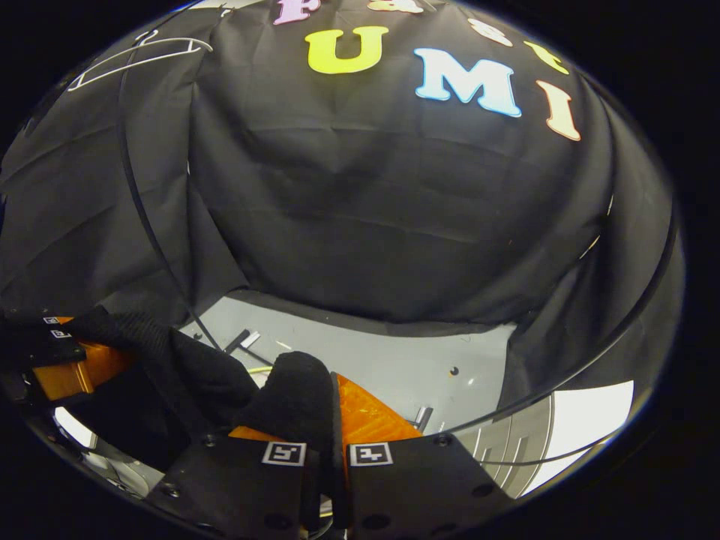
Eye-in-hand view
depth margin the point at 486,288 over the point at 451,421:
24.4 cm
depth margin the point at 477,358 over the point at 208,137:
28.1 cm
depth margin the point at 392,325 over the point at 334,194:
27.9 cm
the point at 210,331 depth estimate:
85.3 cm
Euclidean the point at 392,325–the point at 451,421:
53.4 cm
